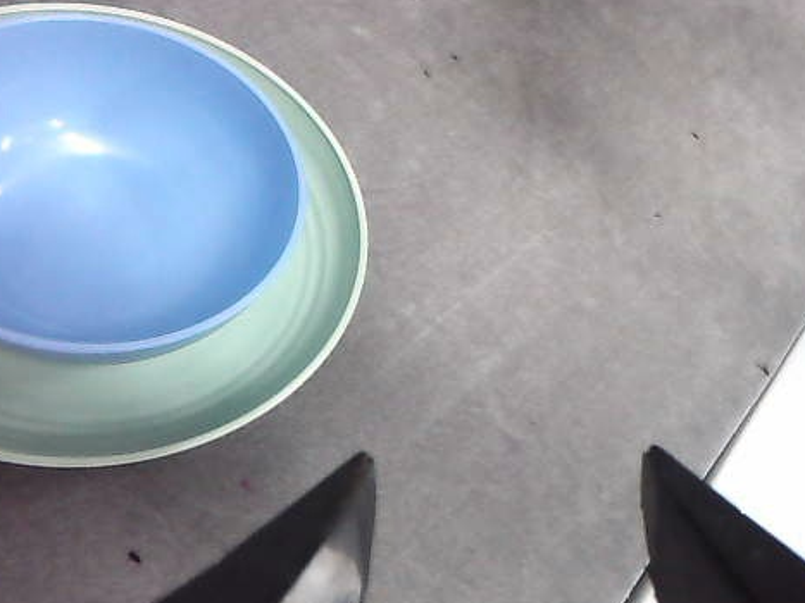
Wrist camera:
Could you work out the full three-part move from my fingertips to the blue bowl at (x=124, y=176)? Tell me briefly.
Approximately 15.6 cm left, 0.1 cm up and 20.6 cm forward.
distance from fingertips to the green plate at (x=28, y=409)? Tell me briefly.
Looks like 20.8 cm.
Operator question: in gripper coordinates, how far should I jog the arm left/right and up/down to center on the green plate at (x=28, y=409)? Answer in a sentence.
The in-plane displacement from the gripper axis to the green plate at (x=28, y=409) amounts to 15.9 cm left and 5.7 cm down.
